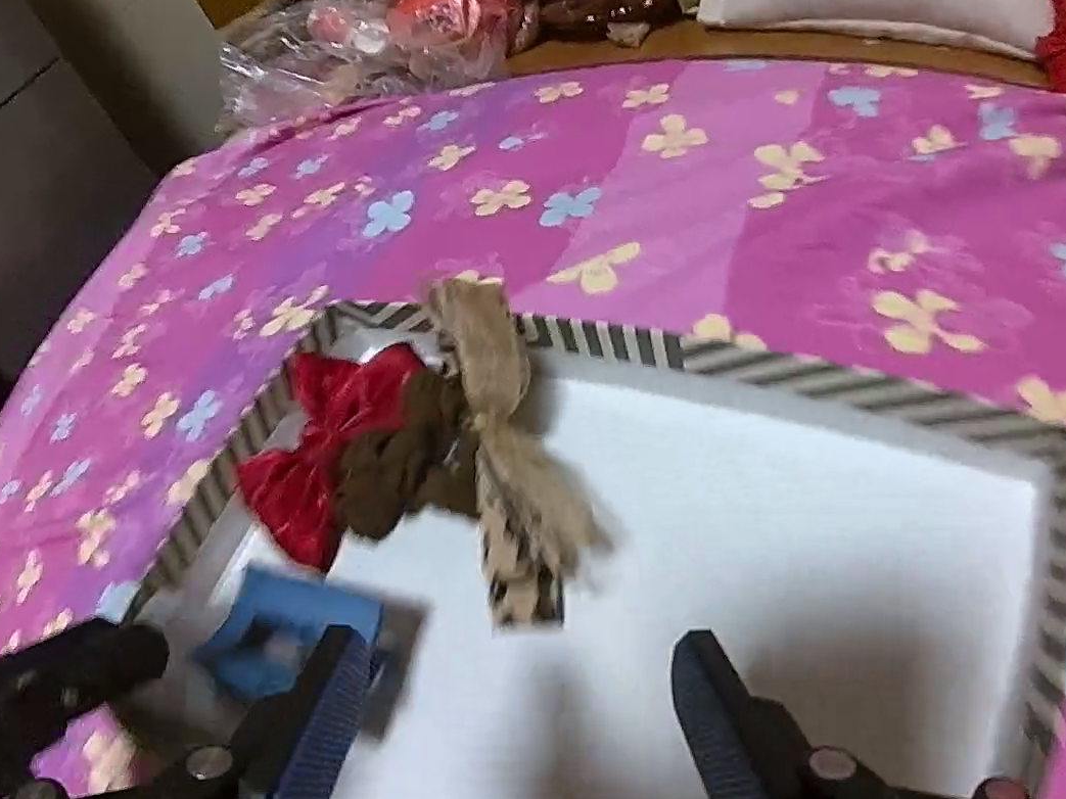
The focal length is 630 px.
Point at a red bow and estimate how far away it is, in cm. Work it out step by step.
Position in the image: (345, 400)
Endpoints: (275, 540), (359, 365)
Size in the image = √((359 − 275)² + (540 − 365)²) = 194 px
Actual size ≈ 8.8 cm
Depth = focal length × actual size / size in the image = 630 × 8.8 / 194 = 28.6 cm
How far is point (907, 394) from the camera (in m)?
0.17
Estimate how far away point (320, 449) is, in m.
0.27
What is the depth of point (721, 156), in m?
0.32
